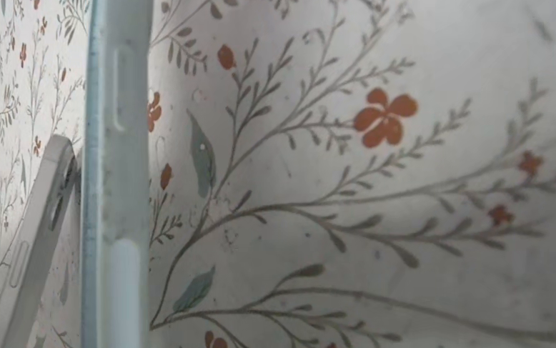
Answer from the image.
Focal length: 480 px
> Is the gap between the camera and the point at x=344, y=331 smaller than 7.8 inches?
Yes.
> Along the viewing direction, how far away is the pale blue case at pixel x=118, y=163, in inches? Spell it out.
Four inches.
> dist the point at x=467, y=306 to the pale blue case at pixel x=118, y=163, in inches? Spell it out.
Three inches.
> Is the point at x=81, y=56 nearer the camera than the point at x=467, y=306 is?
No.
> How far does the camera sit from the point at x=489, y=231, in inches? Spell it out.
Four inches.
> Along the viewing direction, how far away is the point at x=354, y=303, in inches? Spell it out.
Five inches.
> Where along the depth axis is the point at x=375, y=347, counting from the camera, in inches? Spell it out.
Five inches.
